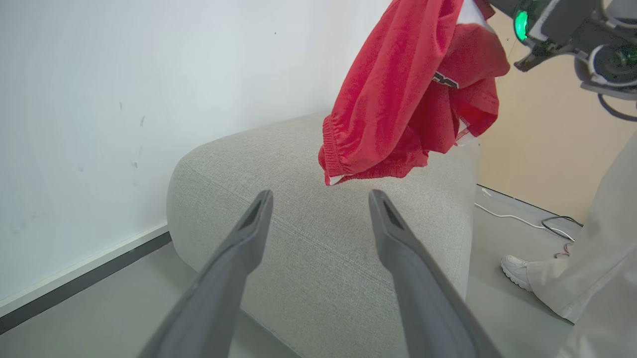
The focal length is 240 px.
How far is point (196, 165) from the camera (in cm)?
43.1
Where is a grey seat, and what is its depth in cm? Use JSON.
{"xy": [319, 296], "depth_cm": 33.0}
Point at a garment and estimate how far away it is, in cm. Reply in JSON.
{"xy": [416, 101], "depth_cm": 20.0}
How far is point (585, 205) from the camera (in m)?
1.140
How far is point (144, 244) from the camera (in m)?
0.591
